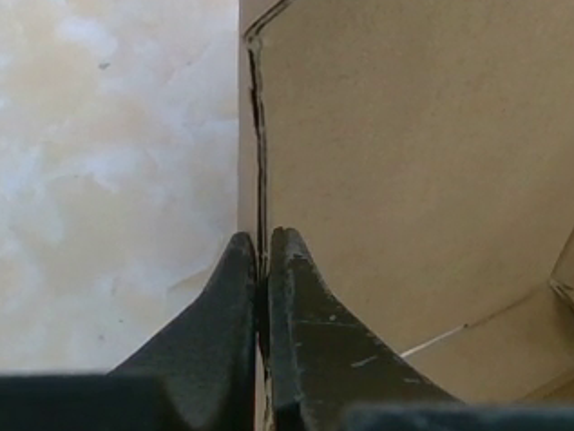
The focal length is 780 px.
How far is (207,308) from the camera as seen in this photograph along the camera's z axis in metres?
0.105

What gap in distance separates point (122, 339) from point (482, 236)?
4.80 inches

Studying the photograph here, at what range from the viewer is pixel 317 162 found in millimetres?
164

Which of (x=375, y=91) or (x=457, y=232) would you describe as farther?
(x=457, y=232)

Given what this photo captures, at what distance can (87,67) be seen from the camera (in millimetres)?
299

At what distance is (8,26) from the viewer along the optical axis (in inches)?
11.79

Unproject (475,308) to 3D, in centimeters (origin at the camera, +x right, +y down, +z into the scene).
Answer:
(6.3, 3.1, 26.8)

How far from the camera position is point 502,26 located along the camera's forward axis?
16.8 centimetres

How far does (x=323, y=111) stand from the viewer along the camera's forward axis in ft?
0.506

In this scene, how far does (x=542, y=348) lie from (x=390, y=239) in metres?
0.106

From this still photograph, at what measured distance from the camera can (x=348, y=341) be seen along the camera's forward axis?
94 mm

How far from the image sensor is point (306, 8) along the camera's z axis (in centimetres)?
13.4

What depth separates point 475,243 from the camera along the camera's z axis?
0.766 feet

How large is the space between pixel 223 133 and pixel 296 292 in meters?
0.192

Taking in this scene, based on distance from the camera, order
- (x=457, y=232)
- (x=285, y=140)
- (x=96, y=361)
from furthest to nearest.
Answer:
(x=96, y=361), (x=457, y=232), (x=285, y=140)

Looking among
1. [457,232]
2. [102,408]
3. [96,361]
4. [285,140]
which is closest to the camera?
[102,408]

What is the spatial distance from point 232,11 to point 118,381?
0.299m

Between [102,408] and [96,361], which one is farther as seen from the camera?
[96,361]

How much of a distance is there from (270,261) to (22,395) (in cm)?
9.4

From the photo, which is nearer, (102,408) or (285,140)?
(102,408)

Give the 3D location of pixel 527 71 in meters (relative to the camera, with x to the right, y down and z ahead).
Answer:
(0.058, -0.035, 0.186)

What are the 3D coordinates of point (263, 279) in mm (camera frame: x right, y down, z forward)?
(-4, 10, 121)

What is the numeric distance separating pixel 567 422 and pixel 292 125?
12.2 centimetres
